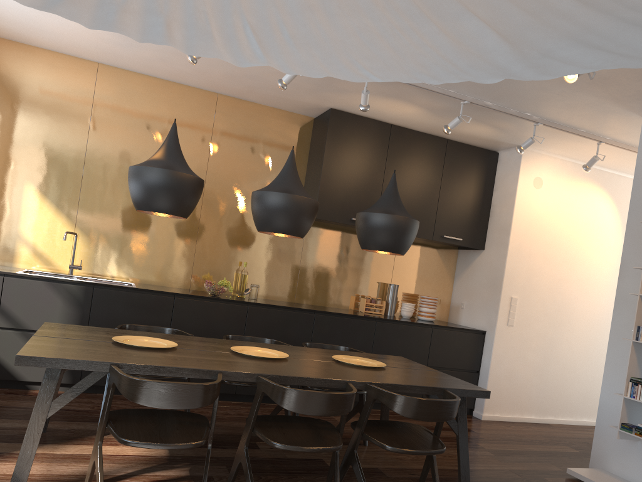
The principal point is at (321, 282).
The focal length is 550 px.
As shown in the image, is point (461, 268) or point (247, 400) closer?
point (247, 400)

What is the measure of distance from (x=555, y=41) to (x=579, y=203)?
5.95 metres

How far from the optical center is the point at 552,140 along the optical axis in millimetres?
5240

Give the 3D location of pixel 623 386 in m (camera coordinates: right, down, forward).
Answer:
(2.27, 0.78, 4.17)

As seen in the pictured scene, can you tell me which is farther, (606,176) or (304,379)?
(606,176)

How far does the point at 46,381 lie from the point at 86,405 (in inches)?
69.2

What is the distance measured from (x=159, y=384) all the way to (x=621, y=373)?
11.5 ft

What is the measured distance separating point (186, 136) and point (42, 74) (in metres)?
1.29

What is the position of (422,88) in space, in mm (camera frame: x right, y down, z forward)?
(793, -1507, 4313)

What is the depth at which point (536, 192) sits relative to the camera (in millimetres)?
5668

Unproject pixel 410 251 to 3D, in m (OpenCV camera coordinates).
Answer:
(1.00, -0.34, 6.16)

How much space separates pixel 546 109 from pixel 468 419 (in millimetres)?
2975

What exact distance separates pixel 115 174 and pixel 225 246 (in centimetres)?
119

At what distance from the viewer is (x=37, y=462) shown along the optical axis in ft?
9.68

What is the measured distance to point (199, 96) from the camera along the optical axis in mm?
5254

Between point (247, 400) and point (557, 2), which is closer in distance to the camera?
point (557, 2)

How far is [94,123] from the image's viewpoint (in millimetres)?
4953

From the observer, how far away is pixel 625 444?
161 inches

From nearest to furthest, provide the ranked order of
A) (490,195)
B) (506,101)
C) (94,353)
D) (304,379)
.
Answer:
(94,353)
(304,379)
(506,101)
(490,195)

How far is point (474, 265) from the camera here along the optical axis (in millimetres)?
6066

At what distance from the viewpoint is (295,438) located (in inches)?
108

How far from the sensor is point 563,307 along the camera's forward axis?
5.89 m

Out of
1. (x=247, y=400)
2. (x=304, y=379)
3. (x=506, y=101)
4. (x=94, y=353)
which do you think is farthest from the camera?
(x=247, y=400)
